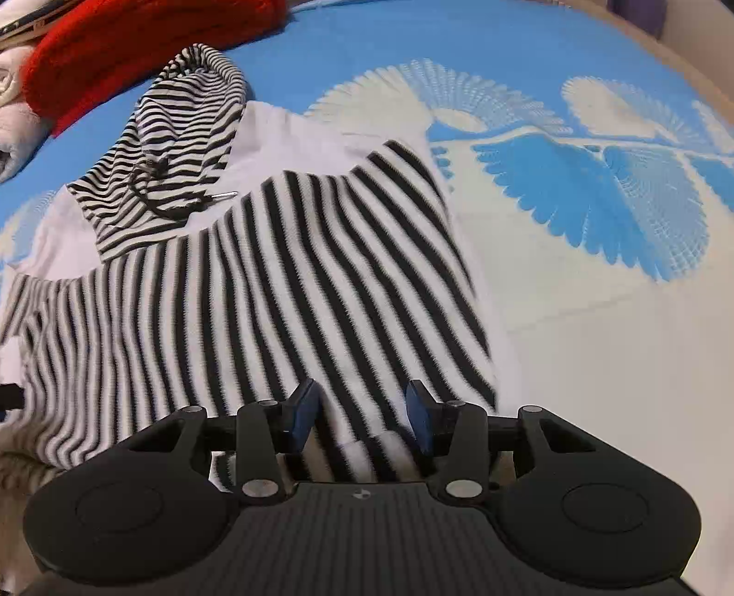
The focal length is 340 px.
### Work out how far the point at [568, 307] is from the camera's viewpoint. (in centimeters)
18.6 centimeters

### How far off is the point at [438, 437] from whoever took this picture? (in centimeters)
8.8 centimeters

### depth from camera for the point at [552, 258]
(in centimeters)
20.5 centimeters

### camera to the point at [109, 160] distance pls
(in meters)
0.328 meters

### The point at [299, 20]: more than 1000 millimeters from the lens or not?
Nope

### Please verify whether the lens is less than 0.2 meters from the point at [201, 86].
Nope

